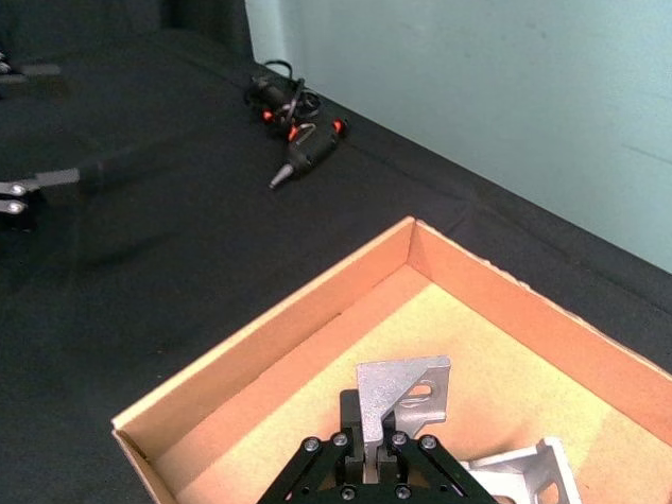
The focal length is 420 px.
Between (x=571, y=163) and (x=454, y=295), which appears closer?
(x=454, y=295)

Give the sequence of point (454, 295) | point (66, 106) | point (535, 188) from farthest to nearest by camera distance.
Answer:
1. point (535, 188)
2. point (66, 106)
3. point (454, 295)

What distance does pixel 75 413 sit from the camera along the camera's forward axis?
0.709ft

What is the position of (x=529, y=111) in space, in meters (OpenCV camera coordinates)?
(0.270, -0.196, 0.584)

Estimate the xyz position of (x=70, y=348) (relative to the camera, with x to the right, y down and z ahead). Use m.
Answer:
(-0.156, 0.057, 0.243)

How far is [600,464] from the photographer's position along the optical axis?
8.03 inches

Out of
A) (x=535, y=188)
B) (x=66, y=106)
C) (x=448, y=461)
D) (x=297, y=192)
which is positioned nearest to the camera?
(x=448, y=461)

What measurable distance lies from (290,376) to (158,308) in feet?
0.33

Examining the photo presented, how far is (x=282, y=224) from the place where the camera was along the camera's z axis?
325mm

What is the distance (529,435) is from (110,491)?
20.5 centimetres

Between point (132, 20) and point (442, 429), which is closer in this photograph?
point (442, 429)

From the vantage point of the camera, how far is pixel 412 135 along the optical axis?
30.29 inches

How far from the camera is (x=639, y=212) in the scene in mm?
539

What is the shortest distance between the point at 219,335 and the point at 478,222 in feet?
0.70

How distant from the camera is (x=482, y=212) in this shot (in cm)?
33.9

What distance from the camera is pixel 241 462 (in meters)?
0.20

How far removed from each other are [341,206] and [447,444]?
196 mm

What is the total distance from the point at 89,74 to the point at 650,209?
722 mm

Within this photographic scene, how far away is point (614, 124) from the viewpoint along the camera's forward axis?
1.680ft

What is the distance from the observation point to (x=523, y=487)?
186mm

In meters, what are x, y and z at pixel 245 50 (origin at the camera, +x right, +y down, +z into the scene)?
(-0.181, -0.404, 0.832)

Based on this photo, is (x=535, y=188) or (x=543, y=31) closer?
(x=543, y=31)

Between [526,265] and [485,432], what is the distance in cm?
13.3
